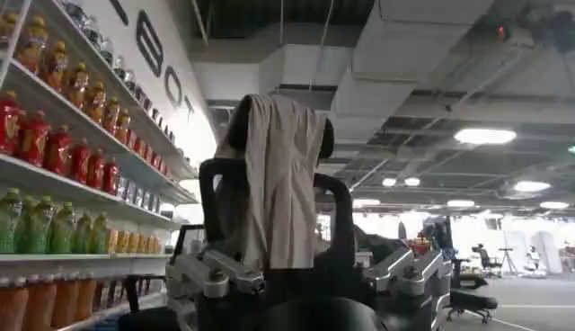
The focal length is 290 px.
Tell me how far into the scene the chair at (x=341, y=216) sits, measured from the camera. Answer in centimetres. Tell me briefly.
The chair at (x=341, y=216) has a depth from the camera of 73.7 cm.
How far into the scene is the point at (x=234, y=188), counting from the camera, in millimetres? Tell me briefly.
The camera sees the point at (x=234, y=188) at a depth of 619 mm.
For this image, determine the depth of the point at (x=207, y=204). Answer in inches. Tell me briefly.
Relative to the camera, the point at (x=207, y=204) sits at a depth of 21.9 in.
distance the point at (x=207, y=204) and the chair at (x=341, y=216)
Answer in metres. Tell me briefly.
The real-world distance between the point at (x=207, y=204) and the chair at (x=341, y=216) is approximately 0.344 m.
